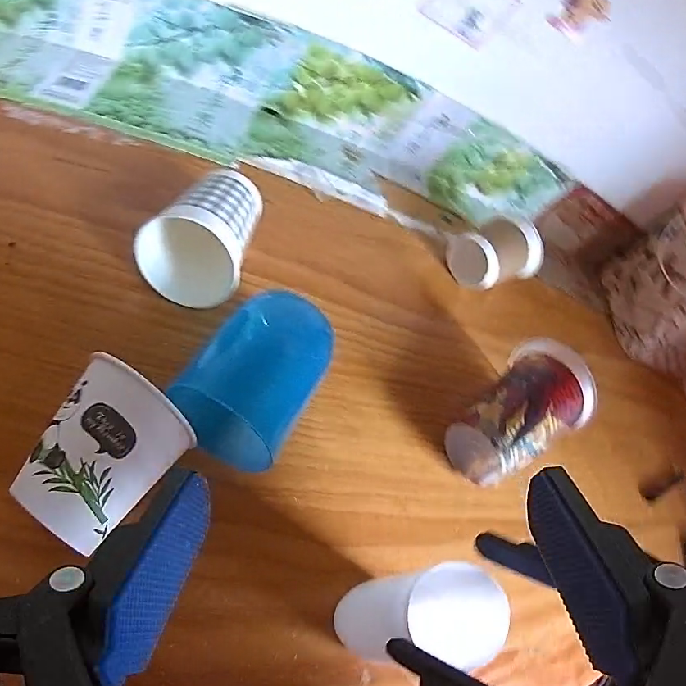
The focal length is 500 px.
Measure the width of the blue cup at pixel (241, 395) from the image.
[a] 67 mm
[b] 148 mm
a
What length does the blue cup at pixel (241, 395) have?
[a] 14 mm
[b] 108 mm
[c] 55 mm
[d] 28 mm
b
